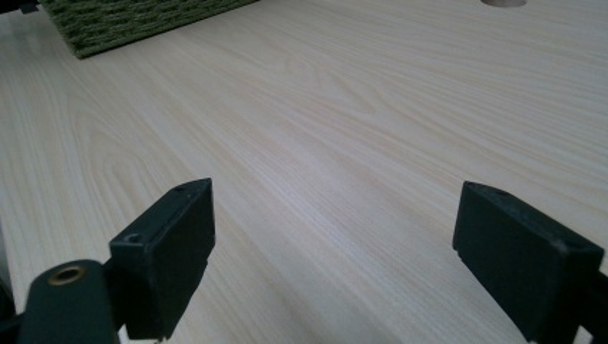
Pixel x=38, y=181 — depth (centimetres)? 21.5 cm
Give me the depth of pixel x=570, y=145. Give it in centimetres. 19.7 cm
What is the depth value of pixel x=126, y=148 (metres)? 0.231 m
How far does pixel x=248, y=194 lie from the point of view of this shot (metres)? 0.191 m
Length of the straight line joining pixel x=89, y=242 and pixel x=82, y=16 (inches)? 10.7 in
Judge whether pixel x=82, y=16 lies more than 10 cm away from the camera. yes
